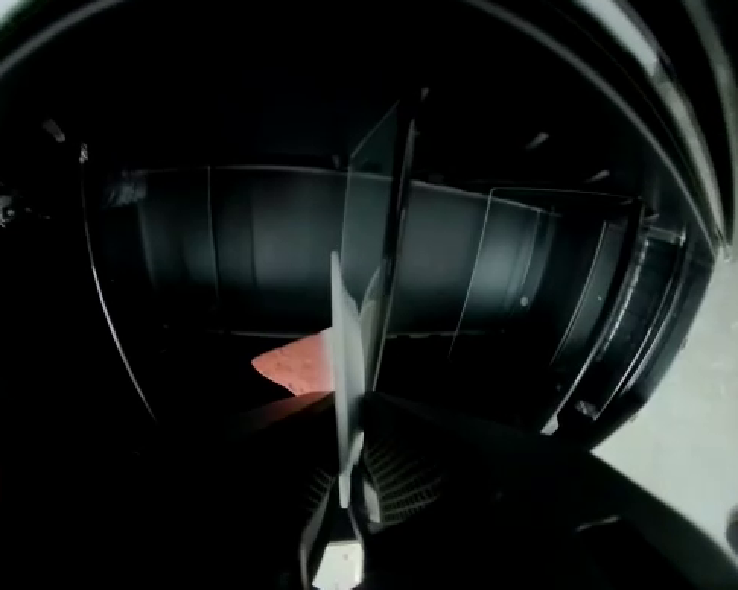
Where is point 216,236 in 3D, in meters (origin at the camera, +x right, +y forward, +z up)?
(-0.229, 0.299, 0.086)

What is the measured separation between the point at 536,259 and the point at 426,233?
267mm

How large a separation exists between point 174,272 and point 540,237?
0.679 m

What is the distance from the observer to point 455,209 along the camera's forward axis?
348 mm

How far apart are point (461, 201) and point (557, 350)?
340 millimetres

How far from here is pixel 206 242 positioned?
29.9cm

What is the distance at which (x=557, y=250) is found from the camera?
38.3 centimetres

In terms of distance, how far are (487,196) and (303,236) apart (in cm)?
31.2

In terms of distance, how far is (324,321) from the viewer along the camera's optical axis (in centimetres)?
38.6

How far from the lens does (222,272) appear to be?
322 mm

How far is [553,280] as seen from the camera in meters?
0.398

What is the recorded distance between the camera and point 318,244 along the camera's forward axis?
0.335 meters

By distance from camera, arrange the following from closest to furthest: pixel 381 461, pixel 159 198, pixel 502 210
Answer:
pixel 381 461 → pixel 159 198 → pixel 502 210

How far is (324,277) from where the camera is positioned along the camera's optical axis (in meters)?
0.356

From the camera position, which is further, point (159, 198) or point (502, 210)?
point (502, 210)

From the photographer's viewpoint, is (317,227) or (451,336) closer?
(317,227)

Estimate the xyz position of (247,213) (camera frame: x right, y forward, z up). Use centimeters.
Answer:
(-17.7, 29.8, 11.8)

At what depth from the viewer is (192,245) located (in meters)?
0.295

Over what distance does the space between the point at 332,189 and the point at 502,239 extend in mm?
315

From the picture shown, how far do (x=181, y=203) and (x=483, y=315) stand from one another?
0.571 m

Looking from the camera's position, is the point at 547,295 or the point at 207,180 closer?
the point at 207,180

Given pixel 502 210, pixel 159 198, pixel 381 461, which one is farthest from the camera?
pixel 502 210

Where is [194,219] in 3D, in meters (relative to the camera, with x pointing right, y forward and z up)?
(-0.262, 0.281, 0.110)
